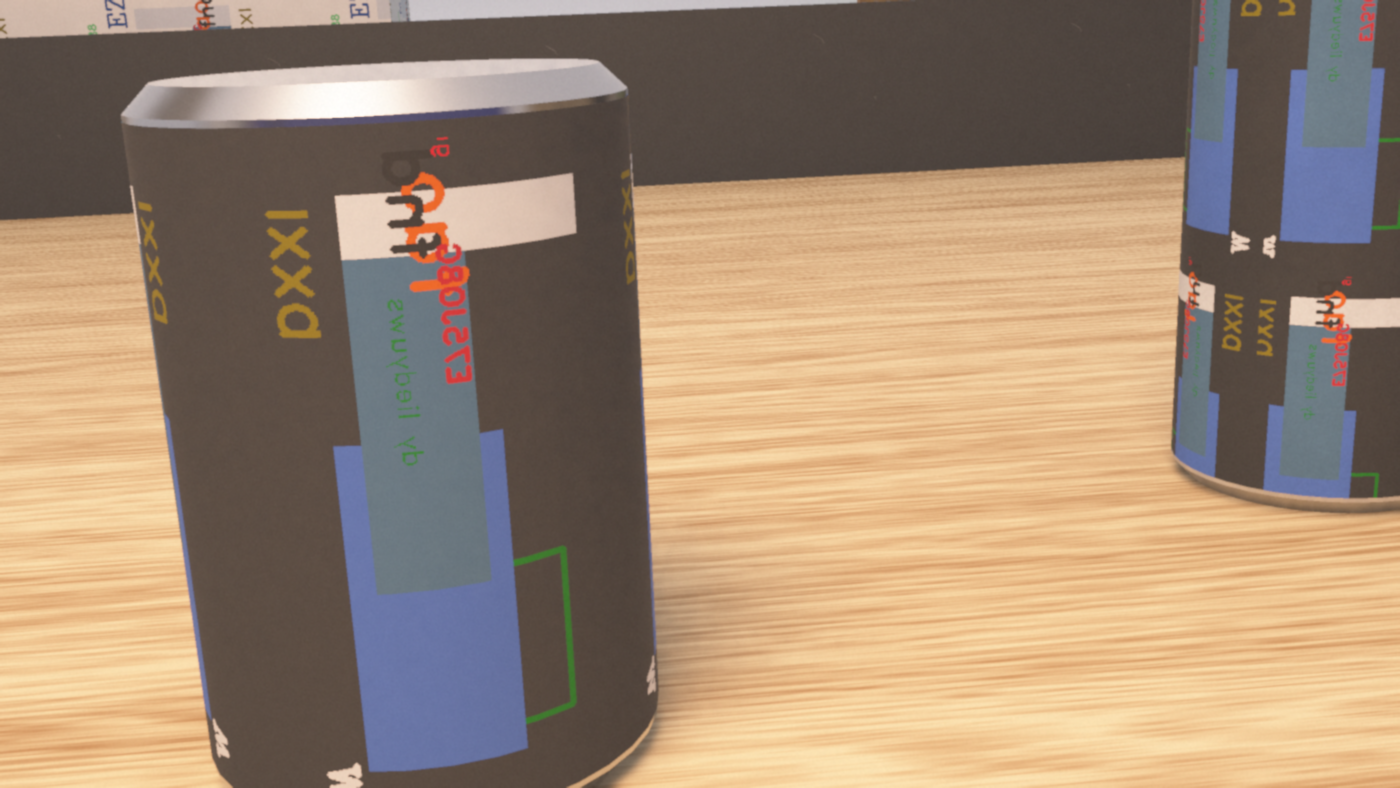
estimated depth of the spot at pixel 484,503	20.1 cm
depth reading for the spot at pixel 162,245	19.8 cm
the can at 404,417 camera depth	19.4 cm
